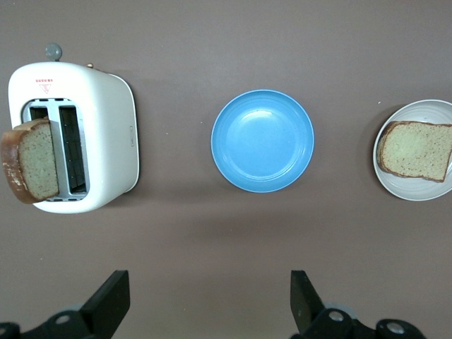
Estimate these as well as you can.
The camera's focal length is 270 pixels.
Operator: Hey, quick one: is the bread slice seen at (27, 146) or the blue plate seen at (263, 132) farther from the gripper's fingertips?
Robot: blue plate
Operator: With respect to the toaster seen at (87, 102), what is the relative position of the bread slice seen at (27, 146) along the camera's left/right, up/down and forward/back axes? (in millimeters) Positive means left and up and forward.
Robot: 55, -66, -42
